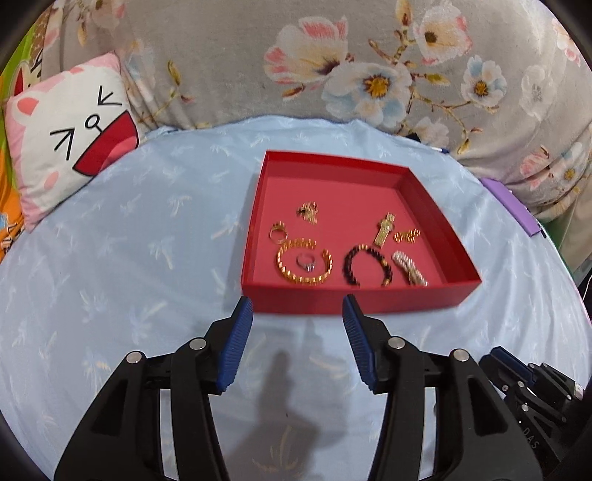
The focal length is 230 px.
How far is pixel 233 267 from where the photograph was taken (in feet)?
0.75

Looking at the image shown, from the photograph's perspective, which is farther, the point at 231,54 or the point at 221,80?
the point at 221,80

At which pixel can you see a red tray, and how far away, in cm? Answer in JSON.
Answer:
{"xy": [394, 300], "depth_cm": 18.3}

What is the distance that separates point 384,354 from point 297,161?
31.6 cm

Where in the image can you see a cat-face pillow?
(67, 137)

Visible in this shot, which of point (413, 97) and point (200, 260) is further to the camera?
point (413, 97)

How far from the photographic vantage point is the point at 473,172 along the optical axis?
0.52 meters

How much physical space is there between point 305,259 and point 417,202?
0.684 ft

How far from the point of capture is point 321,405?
0.14m

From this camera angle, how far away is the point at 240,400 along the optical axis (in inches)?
5.43

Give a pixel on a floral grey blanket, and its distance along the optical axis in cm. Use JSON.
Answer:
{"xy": [332, 63], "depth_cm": 38.5}

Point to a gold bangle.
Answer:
[303, 260]

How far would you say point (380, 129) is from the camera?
0.53 meters

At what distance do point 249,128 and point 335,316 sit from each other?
0.46 meters

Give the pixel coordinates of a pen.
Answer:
[441,150]

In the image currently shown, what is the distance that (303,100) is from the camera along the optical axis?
468mm

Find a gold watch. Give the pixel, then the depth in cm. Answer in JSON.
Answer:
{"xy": [384, 229], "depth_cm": 28.7}

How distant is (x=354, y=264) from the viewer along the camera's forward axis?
246 millimetres

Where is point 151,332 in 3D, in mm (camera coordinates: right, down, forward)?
(-130, 84, 163)

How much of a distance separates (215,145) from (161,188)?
14.8cm

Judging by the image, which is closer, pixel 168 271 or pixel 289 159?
pixel 168 271

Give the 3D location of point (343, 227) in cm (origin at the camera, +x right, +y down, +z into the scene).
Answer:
(6.0, -1.6, 28.9)

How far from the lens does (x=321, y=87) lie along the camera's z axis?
43.9cm
